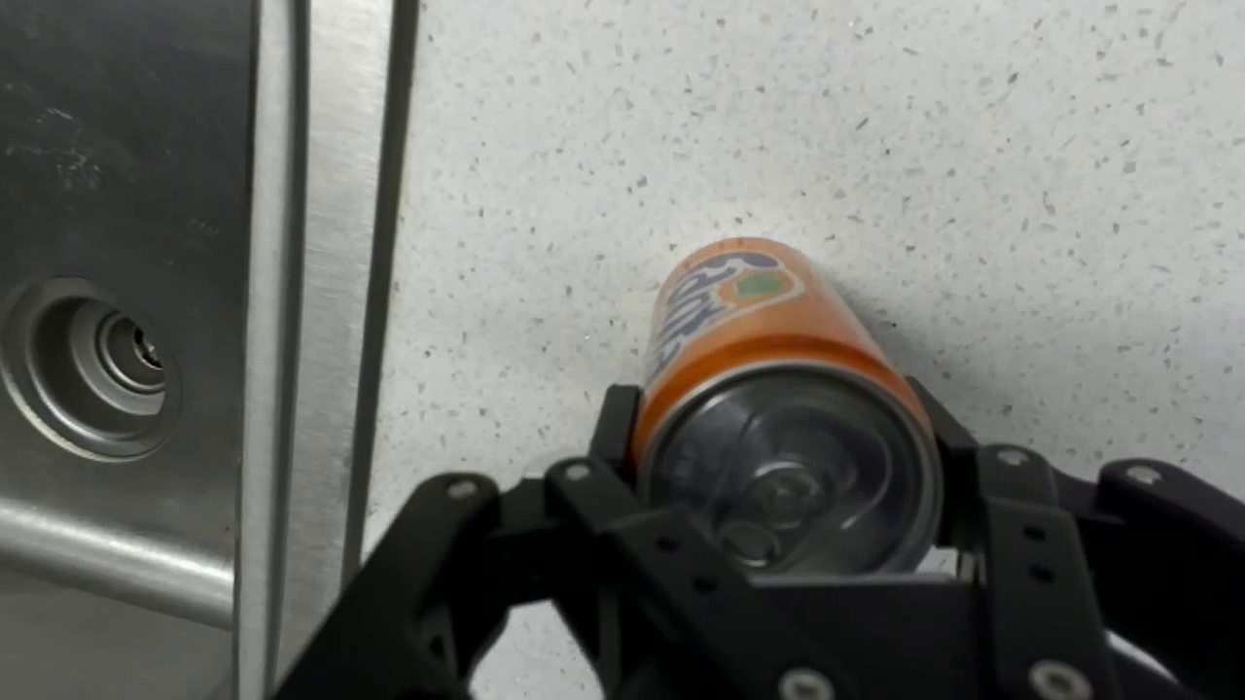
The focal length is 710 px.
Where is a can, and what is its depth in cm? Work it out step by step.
Position in the image: (784, 450)
Endpoints: (641, 405), (921, 405)
Size in the image = 921 - 641 = 280 px
Physical size ≈ 5.1 cm
Depth = focal length · physical size / size in the image = 710 · 5.1 / 280 = 12.9 cm
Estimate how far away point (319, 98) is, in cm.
21.0
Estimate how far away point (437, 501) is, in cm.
11.3
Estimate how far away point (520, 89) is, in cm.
20.8
